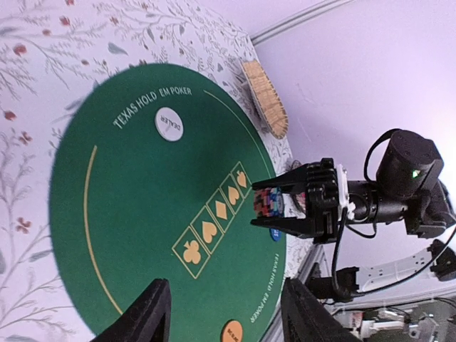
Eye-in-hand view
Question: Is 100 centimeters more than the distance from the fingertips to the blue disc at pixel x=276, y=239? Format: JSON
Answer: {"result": true}

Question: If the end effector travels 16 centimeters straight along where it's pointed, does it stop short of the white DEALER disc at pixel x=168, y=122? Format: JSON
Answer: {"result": true}

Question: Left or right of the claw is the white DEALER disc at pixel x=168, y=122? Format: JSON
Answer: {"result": "left"}

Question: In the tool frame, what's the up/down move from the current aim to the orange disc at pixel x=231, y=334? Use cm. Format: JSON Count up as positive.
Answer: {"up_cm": -26.2}

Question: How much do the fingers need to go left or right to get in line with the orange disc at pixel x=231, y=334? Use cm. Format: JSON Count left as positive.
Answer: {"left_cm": -0.8}

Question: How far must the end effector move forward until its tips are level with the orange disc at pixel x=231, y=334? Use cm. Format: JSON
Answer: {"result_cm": 10.2}

